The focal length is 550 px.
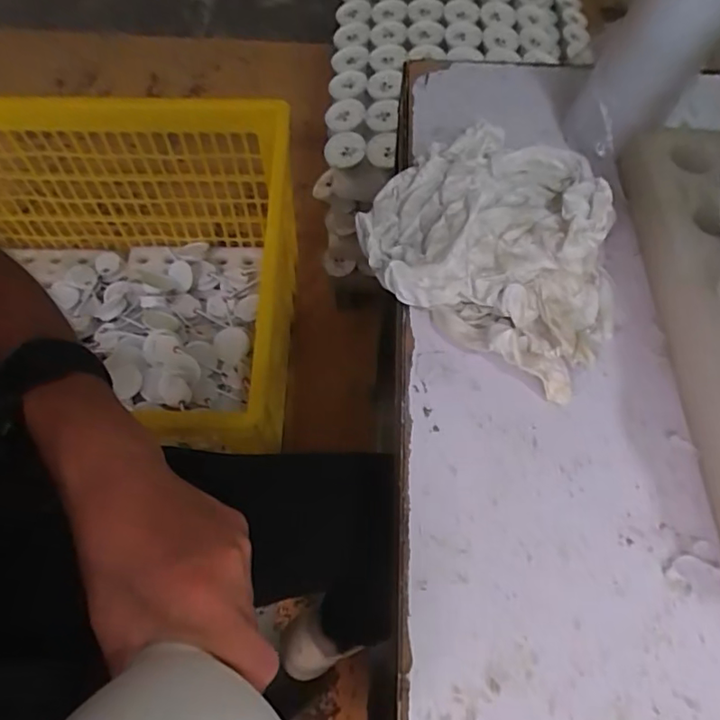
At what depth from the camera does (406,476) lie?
1.116 ft

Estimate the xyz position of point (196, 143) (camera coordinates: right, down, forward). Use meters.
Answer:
(-0.300, -0.396, 1.016)

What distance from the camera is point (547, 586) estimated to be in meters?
0.311

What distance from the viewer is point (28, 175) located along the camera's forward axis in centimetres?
107.6

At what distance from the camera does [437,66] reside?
1.657ft

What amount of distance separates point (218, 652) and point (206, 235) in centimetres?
112.8

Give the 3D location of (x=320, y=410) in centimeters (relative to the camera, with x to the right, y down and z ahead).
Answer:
(-8.5, 10.9, 120.4)

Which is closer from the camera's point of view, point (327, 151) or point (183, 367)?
point (327, 151)

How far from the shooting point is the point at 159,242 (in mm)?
1262

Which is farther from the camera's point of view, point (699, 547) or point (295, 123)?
point (295, 123)

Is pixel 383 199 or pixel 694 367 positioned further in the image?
pixel 383 199

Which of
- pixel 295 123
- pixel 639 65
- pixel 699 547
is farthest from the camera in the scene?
pixel 295 123

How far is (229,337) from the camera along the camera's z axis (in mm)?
1118

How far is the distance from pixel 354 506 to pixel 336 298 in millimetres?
754

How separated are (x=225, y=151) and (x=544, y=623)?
0.972m

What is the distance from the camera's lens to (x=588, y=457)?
0.346m

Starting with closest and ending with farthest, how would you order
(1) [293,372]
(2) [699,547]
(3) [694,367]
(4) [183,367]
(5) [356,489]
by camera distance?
1. (2) [699,547]
2. (3) [694,367]
3. (5) [356,489]
4. (4) [183,367]
5. (1) [293,372]

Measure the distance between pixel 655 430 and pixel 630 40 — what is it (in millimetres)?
280

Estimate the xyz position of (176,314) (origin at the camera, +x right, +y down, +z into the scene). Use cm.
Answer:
(-37.1, -9.2, 112.1)

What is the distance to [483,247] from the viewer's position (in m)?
0.374

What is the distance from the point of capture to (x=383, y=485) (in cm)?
48.9

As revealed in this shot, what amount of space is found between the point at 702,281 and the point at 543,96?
22.3 cm

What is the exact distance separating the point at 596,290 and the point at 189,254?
1.004 meters
